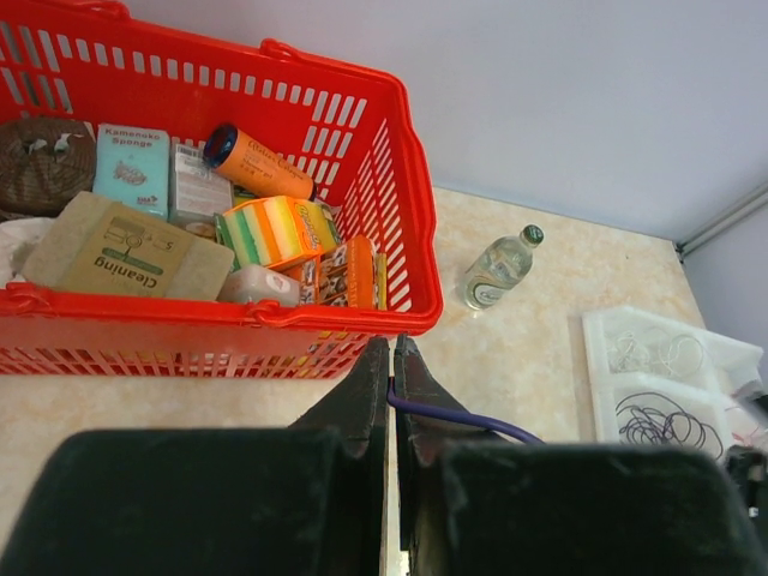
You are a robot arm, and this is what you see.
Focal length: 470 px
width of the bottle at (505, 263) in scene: 0.064 m
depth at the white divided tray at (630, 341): 0.767 m
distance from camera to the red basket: 0.465 m
